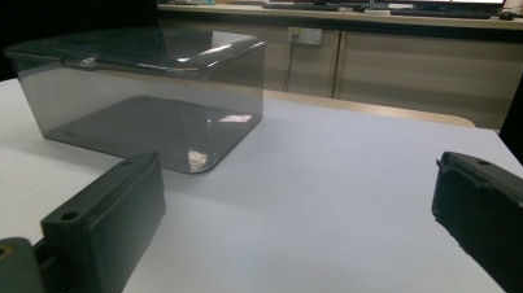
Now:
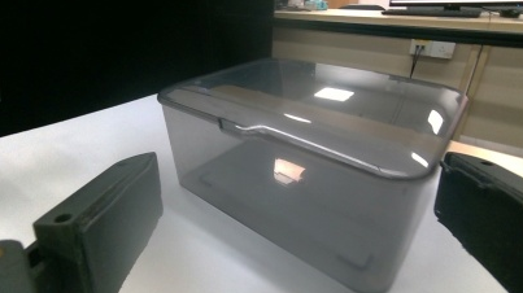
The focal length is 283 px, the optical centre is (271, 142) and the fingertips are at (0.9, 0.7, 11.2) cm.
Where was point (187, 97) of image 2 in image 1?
[32, 48]
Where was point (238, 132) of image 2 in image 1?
[78, 65]
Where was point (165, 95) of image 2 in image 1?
[10, 48]
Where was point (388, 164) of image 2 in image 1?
[187, 66]
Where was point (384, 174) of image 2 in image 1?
[180, 71]
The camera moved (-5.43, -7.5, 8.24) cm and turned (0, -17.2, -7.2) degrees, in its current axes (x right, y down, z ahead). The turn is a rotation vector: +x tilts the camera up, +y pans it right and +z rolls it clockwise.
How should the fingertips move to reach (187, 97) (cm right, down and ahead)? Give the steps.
In image 1: (32, 48)
Lens distortion: small
Without the rotation = (32, 48) rotated by (0, 17.2, 7.2) degrees = (161, 44)
Disparity in y = 44 - 97 = -53 px
Pixels from centre = 44 - 142 = -98 px
Depth = (focal length × move down - pixels from centre × move ahead) / disparity = (283 × (-7.5) - (-98) × 8.24) / (-53) = (-2122.5 - (-807.52)) / (-53) = -1314.98 / (-53) = 24.8 cm
Right of the camera = (x - centre x) × depth / focal length = (187 - 271) × 24.8 / 283 = -7.4 cm
Down from the camera = (y - centre y) × depth / focal length = (97 - 142) × 24.8 / 283 = -3.9 cm
Offset = (right, down, depth) - fingertips = (-7.4, -3.9, 24.8) - (0.9, 0.7, 11.2) = (-8.3, -4.6, 13.6) cm
Would the fingertips close on that exact spot? no
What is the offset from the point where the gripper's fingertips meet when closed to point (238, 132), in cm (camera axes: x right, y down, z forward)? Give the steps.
In image 1: (78, 65)
Lens distortion: small
Without the rotation = (78, 65) rotated by (0, 17.2, 7.2) degrees = (193, 60)
Disparity in y = 60 - 132 = -72 px
Pixels from centre = 60 - 142 = -82 px
Depth = (focal length × move down - pixels from centre × move ahead) / disparity = (283 × (-7.5) - (-82) × 8.24) / (-72) = (-2122.5 - (-675.68)) / (-72) = -1446.82 / (-72) = 20.1 cm
Right of the camera = (x - centre x) × depth / focal length = (238 - 271) × 20.1 / 283 = -2.3 cm
Down from the camera = (y - centre y) × depth / focal length = (132 - 142) × 20.1 / 283 = -0.7 cm
Offset = (right, down, depth) - fingertips = (-2.3, -0.7, 20.1) - (0.9, 0.7, 11.2) = (-3.2, -1.4, 8.9) cm
Would the fingertips close on that exact spot? no
